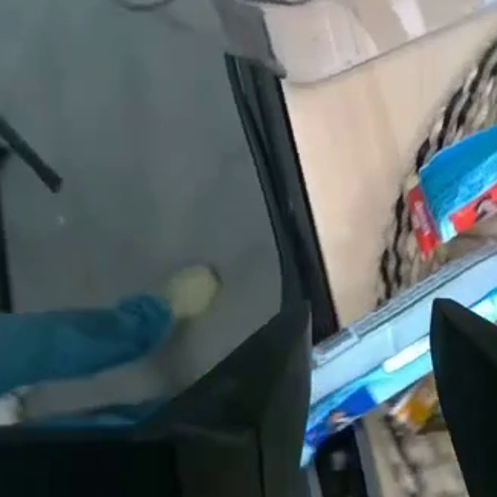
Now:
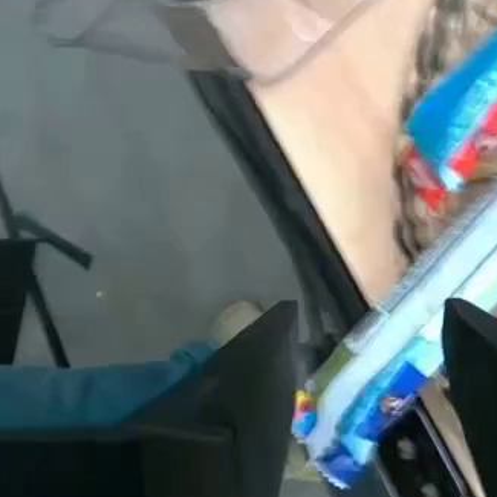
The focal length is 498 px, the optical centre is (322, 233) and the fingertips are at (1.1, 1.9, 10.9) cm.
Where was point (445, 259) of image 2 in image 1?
[424, 302]
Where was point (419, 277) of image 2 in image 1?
[396, 312]
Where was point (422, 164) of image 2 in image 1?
[425, 208]
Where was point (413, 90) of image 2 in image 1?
[435, 137]
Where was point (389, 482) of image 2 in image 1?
[316, 487]
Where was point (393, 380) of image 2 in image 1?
[347, 398]
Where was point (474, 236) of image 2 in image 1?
[456, 289]
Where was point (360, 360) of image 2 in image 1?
[321, 372]
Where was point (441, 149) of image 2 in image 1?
[447, 202]
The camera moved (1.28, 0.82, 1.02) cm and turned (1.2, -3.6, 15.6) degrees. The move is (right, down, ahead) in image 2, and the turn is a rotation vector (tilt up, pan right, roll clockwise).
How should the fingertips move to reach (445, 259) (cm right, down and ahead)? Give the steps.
Match in image 1: (424, 302)
Lens distortion: small
With the camera's turn undone = (424, 302) rotated by (-1.2, 3.6, -15.6) degrees = (474, 279)
Shift in x = 474 - 445 = 29 px
Pixels from centre = 474 - 322 = 152 px
Depth = (focal length · move right - pixels from centre · move ahead) / shift = (498 · 1.28 - 152 · 1.02) / 29 = (637.44 - 155.04) / 29 = 482.4 / 29 = 16.6 cm
Right of the camera = (x - centre x) · depth / focal length = (445 - 322) · 16.6 / 498 = 4.1 cm
Down from the camera = (y - centre y) · depth / focal length = (259 - 233) · 16.6 / 498 = 0.9 cm
From the fingertips = (right, down, depth) - fingertips = (4.1, 0.9, 16.6) - (1.1, 1.9, 10.9) = (3.0, -1.0, 5.7) cm
If I closed now, would that point be between the fingertips? no
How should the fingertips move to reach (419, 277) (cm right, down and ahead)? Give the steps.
Match in image 1: (396, 312)
Lens distortion: small
With the camera's turn undone = (396, 312) rotated by (-1.2, 3.6, -15.6) degrees = (449, 296)
Shift in x = 449 - 419 = 30 px
Pixels from centre = 449 - 322 = 127 px
Depth = (focal length · move right - pixels from centre · move ahead) / shift = (498 · 1.28 - 127 · 1.02) / 30 = (637.44 - 129.54) / 30 = 507.9 / 30 = 16.9 cm
Right of the camera = (x - centre x) · depth / focal length = (419 - 322) · 16.9 / 498 = 3.3 cm
Down from the camera = (y - centre y) · depth / focal length = (277 - 233) · 16.9 / 498 = 1.5 cm
From the fingertips = (right, down, depth) - fingertips = (3.3, 1.5, 16.9) - (1.1, 1.9, 10.9) = (2.2, -0.4, 6.0) cm
If I closed now, would that point be between the fingertips? no
